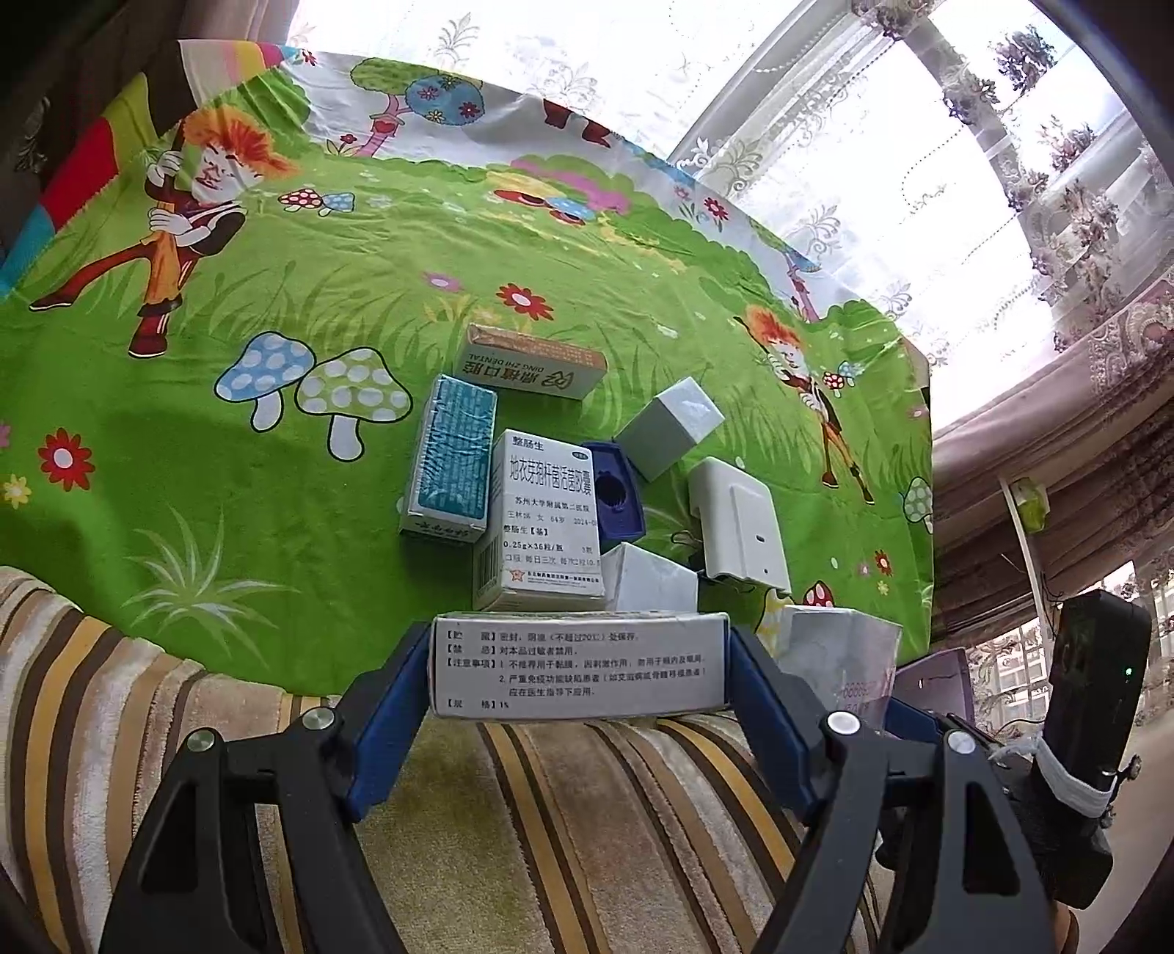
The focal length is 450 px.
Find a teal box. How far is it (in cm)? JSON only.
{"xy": [447, 462], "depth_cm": 17.2}
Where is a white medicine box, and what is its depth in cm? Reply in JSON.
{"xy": [580, 663], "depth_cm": 9.9}
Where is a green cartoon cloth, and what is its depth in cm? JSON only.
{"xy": [294, 293], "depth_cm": 20.1}
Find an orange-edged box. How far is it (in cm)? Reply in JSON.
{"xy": [532, 363], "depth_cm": 22.5}
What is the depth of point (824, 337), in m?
0.526
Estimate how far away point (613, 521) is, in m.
0.206
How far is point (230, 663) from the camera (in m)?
0.124
